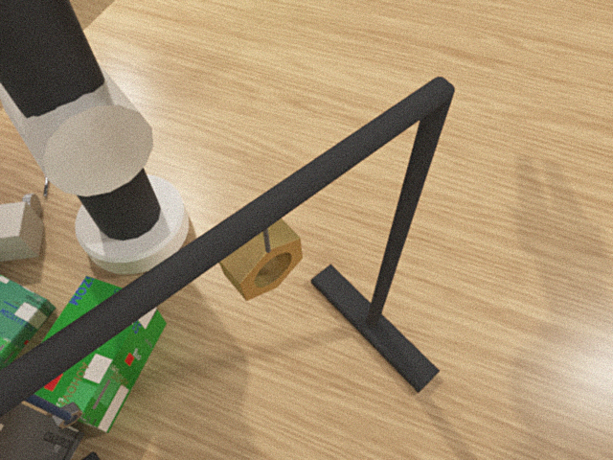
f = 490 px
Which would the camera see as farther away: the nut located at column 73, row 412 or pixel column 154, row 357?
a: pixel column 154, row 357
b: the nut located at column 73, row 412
a
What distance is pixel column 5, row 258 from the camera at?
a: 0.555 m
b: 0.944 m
a
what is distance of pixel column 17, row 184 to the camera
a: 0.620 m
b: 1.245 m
a
